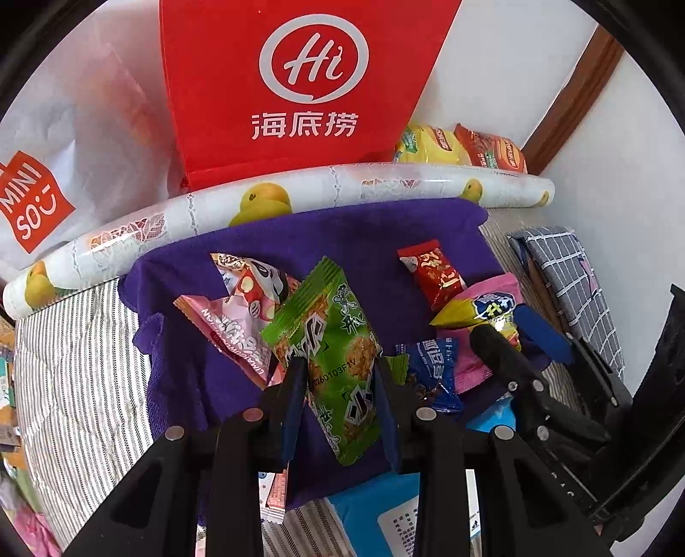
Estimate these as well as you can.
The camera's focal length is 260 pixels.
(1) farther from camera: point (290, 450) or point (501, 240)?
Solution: Point (501, 240) is the farther one.
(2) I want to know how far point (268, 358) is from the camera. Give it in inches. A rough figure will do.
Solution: Looks like 7 inches.
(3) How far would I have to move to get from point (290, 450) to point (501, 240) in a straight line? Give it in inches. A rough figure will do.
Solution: Close to 15 inches.
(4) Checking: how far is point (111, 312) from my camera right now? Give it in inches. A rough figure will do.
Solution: It's about 7 inches away.
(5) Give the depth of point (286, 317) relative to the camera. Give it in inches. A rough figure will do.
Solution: The camera is 5 inches from point (286, 317).
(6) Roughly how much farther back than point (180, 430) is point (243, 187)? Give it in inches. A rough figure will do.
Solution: Point (243, 187) sits 5 inches further back.
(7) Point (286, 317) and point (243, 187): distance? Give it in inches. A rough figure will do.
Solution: ~5 inches
